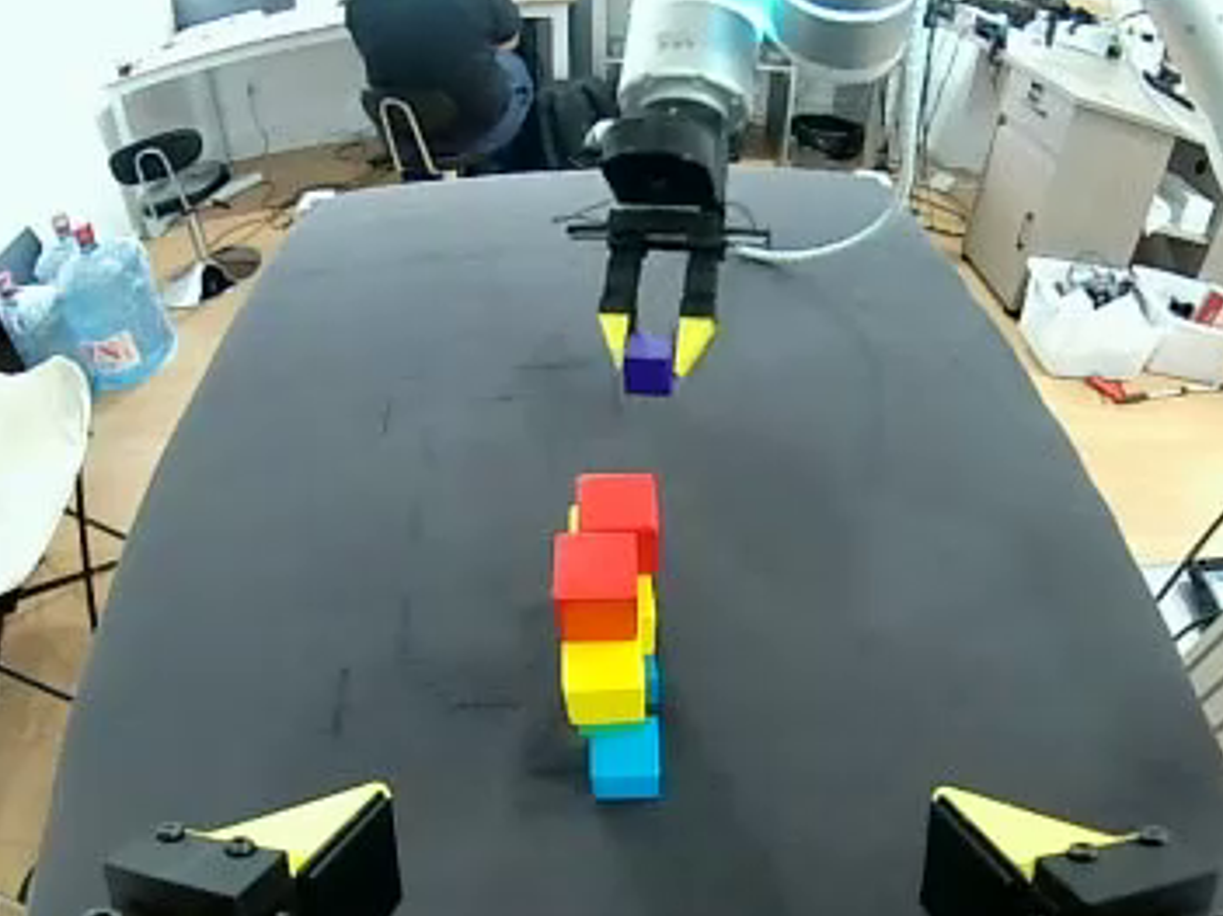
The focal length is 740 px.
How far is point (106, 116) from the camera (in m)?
1.864
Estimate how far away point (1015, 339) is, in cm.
191.6
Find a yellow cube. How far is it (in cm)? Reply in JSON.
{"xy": [604, 673], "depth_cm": 27.4}
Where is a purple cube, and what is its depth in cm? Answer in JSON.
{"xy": [649, 374], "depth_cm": 45.3}
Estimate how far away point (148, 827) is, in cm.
29.3
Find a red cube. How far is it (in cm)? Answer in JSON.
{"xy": [597, 565], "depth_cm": 27.0}
